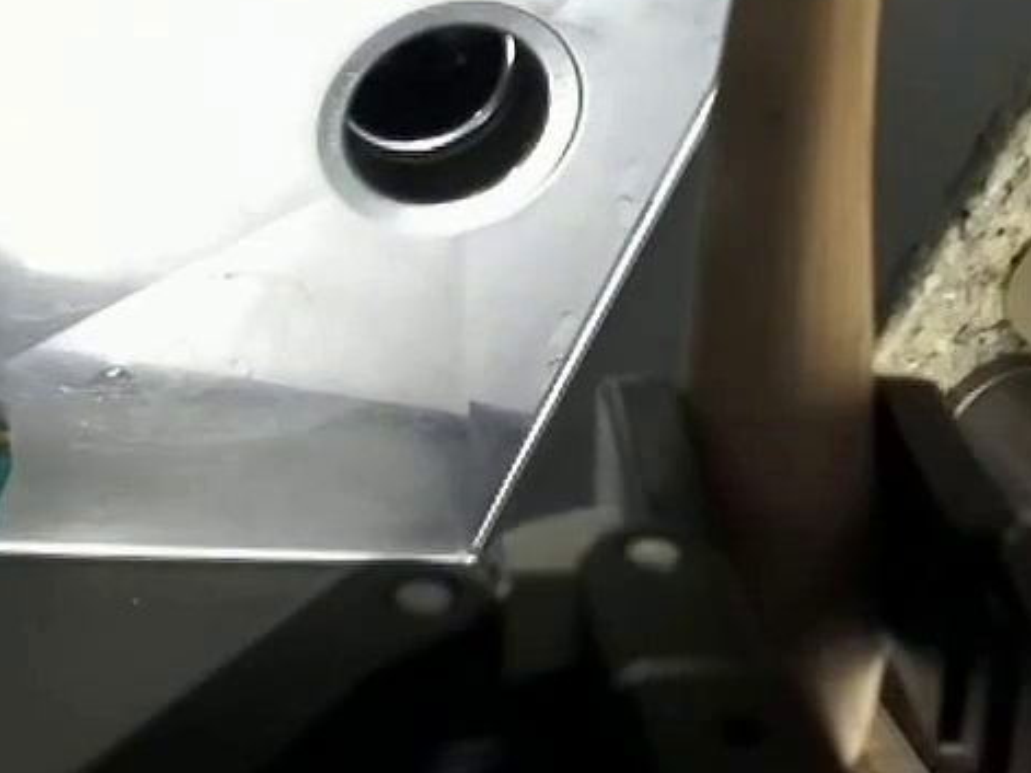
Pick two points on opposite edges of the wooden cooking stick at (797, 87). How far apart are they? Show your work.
Actual size ~ 1.7 cm
Opposite edges: (719, 80), (876, 95)
Size in pixels = sqrt((876 - 719)**2 + (95 - 80)**2) = 158 px
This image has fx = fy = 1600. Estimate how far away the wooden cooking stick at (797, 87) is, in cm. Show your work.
Distance = focal length * actual size / size in pixels = 1600 * 1.7 / 158 = 17.2 cm
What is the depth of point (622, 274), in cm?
75.5
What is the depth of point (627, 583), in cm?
12.5
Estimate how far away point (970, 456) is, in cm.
15.0
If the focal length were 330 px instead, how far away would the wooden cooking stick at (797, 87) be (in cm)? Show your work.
Distance = focal length * actual size / size in pixels = 330 * 1.7 / 158 = 3.6 cm
